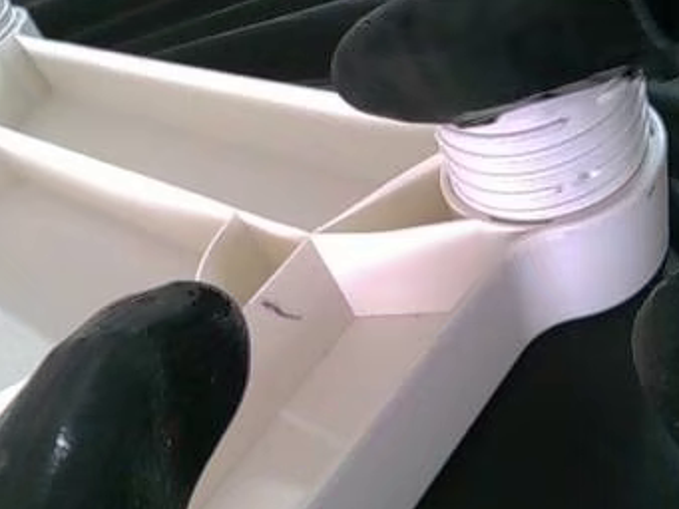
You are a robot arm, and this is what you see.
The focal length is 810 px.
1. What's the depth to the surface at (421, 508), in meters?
0.203 m
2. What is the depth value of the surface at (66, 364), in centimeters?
7.3 cm
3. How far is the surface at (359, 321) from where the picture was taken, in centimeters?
23.9 cm
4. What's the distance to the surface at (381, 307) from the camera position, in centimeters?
23.4 cm
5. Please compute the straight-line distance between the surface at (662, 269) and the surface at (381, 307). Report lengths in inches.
3.1 in
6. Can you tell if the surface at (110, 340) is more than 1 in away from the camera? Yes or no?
yes
